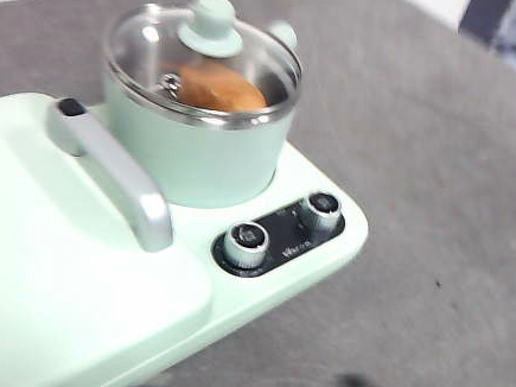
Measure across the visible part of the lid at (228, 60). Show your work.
Physical span: about 15.4 cm
Edges: (107, 60), (298, 60)
Apparent span = 298 - 107 = 191 px
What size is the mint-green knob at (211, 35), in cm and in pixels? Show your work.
Physical span: about 4.4 cm
Edges: (202, 54), (228, 2)
Apparent span = sqrt((228 - 202)^2 + (54 - 2)^2) = 58 px
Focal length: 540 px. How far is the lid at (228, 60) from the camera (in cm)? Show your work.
Distance from the camera = focal length * physical span / apparent span = 540 * 15.4 / 191 = 43.5 cm
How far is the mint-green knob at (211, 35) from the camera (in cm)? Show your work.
Distance from the camera = focal length * physical span / apparent span = 540 * 4.4 / 58 = 41.0 cm
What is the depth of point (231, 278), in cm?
40.0
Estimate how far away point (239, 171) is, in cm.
42.5
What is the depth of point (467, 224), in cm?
59.8
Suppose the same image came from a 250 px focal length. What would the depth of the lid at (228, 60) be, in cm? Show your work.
Distance from the camera = focal length * physical span / apparent span = 250 * 15.4 / 191 = 20.2 cm
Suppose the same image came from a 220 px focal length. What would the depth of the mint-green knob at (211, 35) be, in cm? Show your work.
Distance from the camera = focal length * physical span / apparent span = 220 * 4.4 / 58 = 16.7 cm
